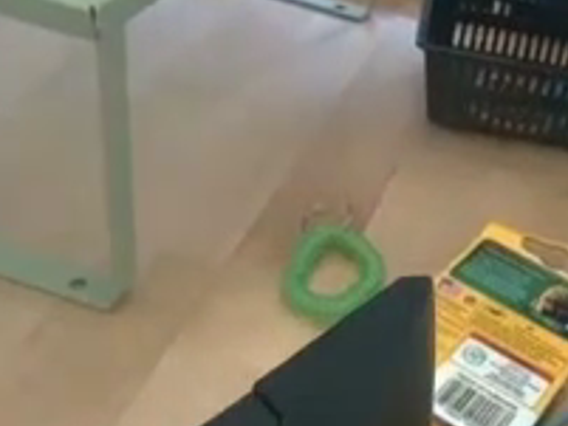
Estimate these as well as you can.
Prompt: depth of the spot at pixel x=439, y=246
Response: Around 41.9 cm.

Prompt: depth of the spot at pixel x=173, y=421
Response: Around 33.8 cm.

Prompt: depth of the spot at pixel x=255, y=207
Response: Around 43.4 cm.

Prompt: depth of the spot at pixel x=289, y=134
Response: Around 48.2 cm.

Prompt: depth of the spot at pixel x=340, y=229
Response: Around 41.8 cm.

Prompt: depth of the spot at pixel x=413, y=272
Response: Around 40.4 cm.

